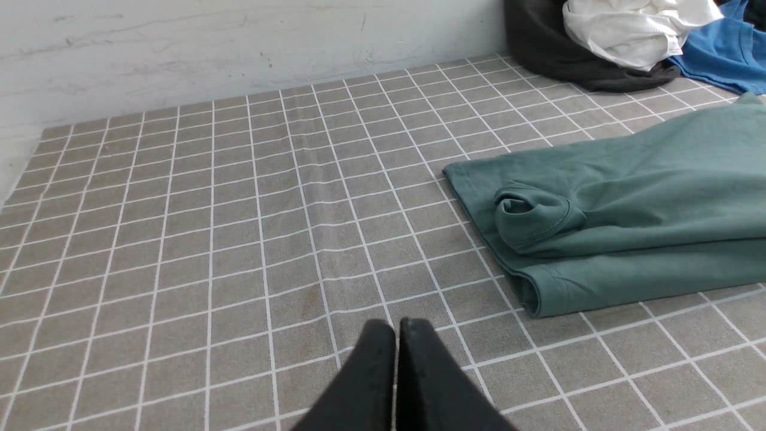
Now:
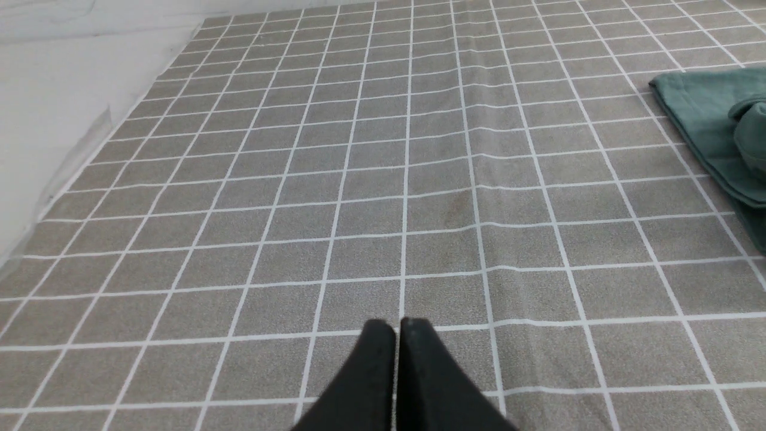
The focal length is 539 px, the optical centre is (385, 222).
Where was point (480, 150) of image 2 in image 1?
[323, 246]
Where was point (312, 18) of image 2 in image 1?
[154, 122]
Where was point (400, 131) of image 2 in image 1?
[254, 234]
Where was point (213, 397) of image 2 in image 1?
out of view
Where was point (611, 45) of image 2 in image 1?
[413, 135]
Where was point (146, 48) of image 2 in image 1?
out of view
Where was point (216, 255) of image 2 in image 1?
[105, 381]
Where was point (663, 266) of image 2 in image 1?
[459, 326]
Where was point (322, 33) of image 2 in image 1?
[166, 138]
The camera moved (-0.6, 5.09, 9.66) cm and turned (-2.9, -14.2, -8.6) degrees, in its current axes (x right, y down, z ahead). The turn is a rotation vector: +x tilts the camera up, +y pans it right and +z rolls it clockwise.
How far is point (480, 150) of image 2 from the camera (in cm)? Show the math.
In image 1: (323, 246)
Lens distortion: small
With the camera's turn undone = (323, 246) rotated by (2.9, 14.2, 8.6) degrees = (456, 219)
Parallax in y = 219 - 150 = 69 px
Pixels from centre = 219 - 222 = -3 px
Depth = (focal length × move down - pixels from centre × move ahead) / parallax = (539 × 5.09 - (-3) × 9.66) / 69 = (2743.51 - (-28.98)) / 69 = 2772.49 / 69 = 40.2 cm
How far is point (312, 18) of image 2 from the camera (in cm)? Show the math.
In image 1: (154, 122)
Lens distortion: small
With the camera's turn undone = (154, 122) rotated by (2.9, 14.2, 8.6) degrees = (316, 79)
Parallax in y = 79 - 18 = 61 px
Pixels from centre = 79 - 222 = -143 px
Depth = (focal length × move down - pixels from centre × move ahead) / parallax = (539 × 5.09 - (-143) × 9.66) / 61 = (2743.51 - (-1381.38)) / 61 = 4124.89 / 61 = 67.6 cm
